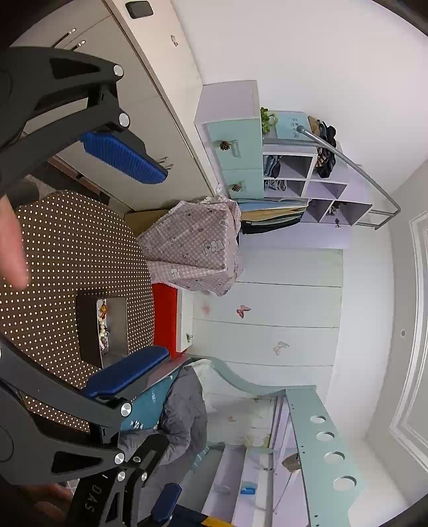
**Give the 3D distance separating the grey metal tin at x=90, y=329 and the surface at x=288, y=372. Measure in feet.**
6.2

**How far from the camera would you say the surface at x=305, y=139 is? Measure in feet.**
2.8

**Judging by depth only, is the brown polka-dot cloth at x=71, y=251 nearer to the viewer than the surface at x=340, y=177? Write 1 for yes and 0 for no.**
1

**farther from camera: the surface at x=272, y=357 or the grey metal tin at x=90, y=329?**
surface at x=272, y=357

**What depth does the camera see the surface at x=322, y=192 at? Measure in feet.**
4.3

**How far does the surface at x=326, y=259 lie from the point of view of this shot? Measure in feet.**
5.9

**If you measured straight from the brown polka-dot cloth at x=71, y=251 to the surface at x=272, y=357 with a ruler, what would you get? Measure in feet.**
6.1

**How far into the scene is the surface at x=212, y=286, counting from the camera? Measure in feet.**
5.4

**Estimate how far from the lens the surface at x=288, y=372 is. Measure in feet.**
5.6

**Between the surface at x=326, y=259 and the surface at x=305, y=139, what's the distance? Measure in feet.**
4.1

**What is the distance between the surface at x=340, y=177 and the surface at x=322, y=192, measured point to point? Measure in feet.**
0.8

